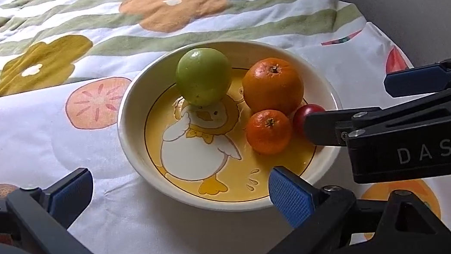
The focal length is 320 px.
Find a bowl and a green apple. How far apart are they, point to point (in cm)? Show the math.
Bowl: at (197, 157), depth: about 27.2 cm
Green apple: at (203, 71), depth: about 28.7 cm
Difference in the image plane: about 7.5 cm
Depth difference = 28.7 - 27.2 = 1.5 cm
Total distance = sqrt(difference in the image plane^2 + depth difference^2) = sqrt(7.5^2 + 1.5^2) = 7.6 cm
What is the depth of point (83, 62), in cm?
66.2
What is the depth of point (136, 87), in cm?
30.4
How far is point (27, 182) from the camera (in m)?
0.274
